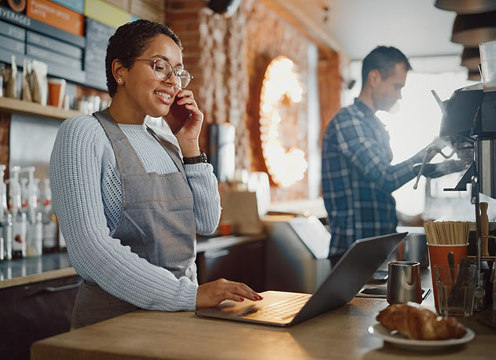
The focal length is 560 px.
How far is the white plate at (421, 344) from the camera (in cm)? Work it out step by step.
Edges: (369, 333), (474, 338)
Real span ≈ 19.2 cm
Span in the image = √((474 − 369)² + (338 − 333)²) = 105 px
Depth = focal length × real span ÷ span in the image = 560 × 19.2 ÷ 105 = 102.4 cm
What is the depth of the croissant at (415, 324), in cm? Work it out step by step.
Edges: (377, 313), (464, 335)
Real span ≈ 16.7 cm
Span in the image = √((464 − 377)² + (335 − 313)²) = 90 px
Depth = focal length × real span ÷ span in the image = 560 × 16.7 ÷ 90 = 103.9 cm
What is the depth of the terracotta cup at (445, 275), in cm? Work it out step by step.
Edges: (439, 244), (438, 312)
Real span ≈ 17.8 cm
Span in the image = √((439 − 438)² + (312 − 244)²) = 68 px
Depth = focal length × real span ÷ span in the image = 560 × 17.8 ÷ 68 = 146.6 cm
